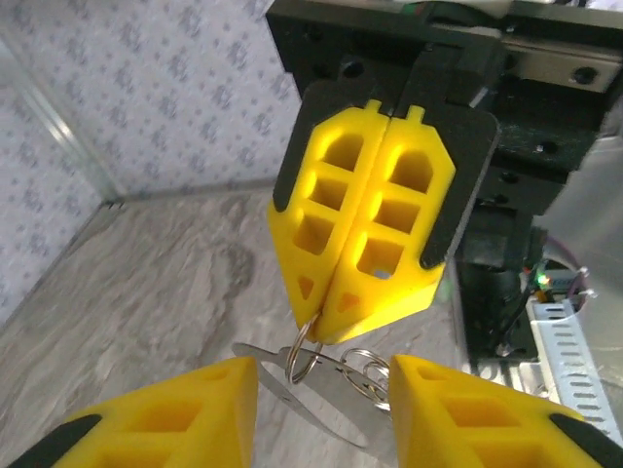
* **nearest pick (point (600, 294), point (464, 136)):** Point (464, 136)
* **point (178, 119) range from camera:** 74.3 cm
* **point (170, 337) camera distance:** 53.7 cm
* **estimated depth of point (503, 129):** 11.7 cm
